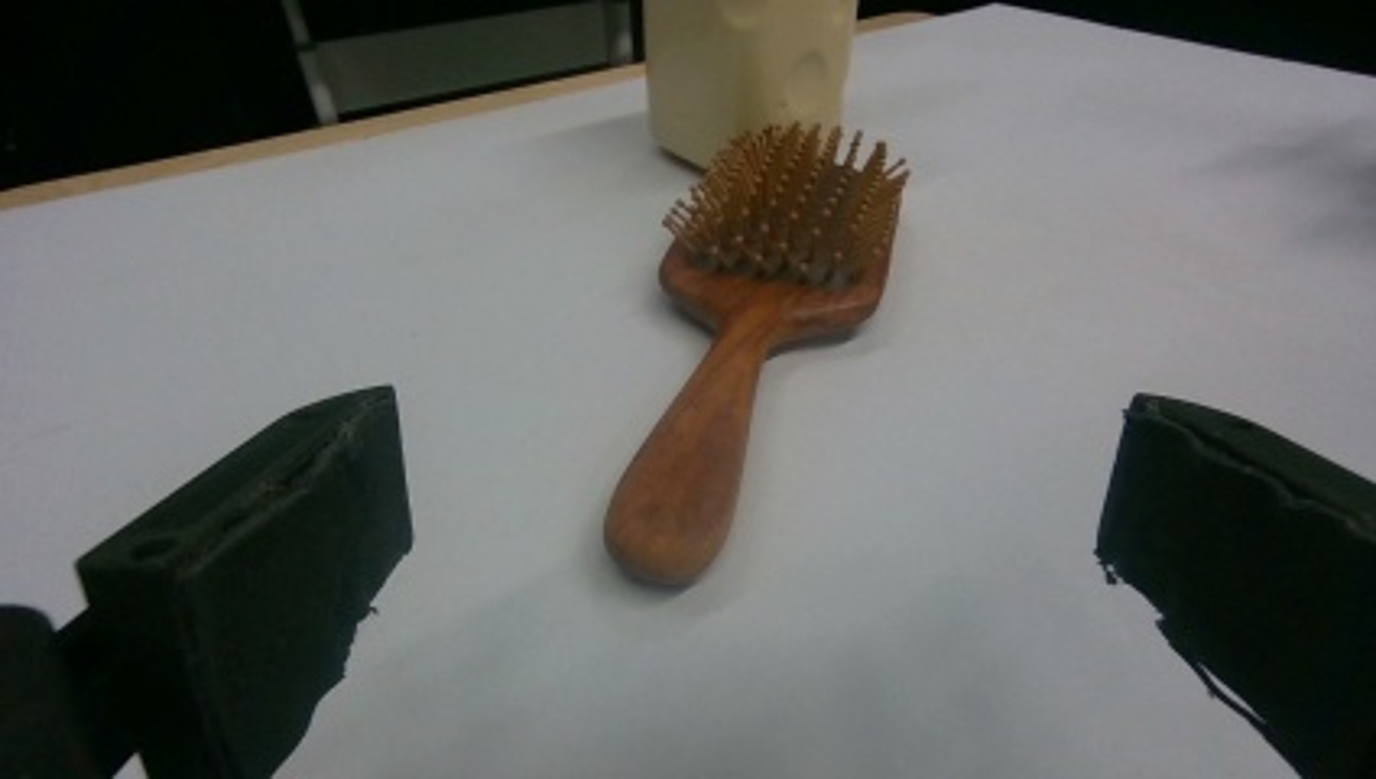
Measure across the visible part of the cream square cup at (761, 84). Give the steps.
True size ~ 9.9 cm
Edges: (647, 84), (845, 84)
Apparent size = 845 - 647 = 198 px
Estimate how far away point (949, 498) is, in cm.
19.7
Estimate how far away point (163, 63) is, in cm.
138.4
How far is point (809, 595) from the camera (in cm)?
17.3
